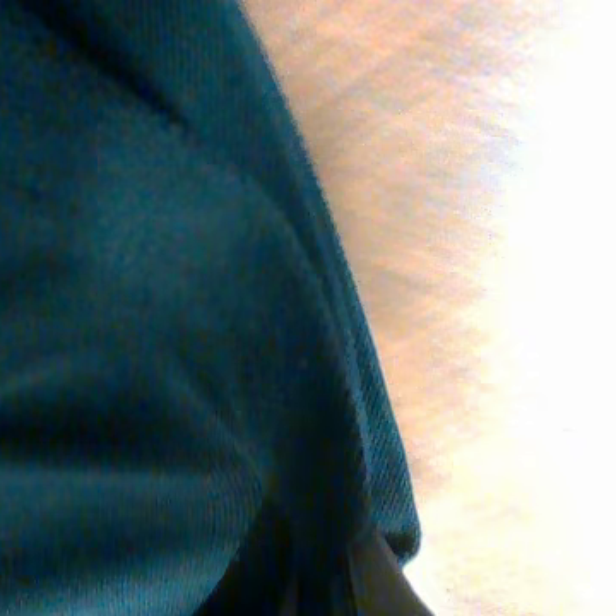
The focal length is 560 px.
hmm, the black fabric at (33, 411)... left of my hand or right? left
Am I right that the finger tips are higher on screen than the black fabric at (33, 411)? no
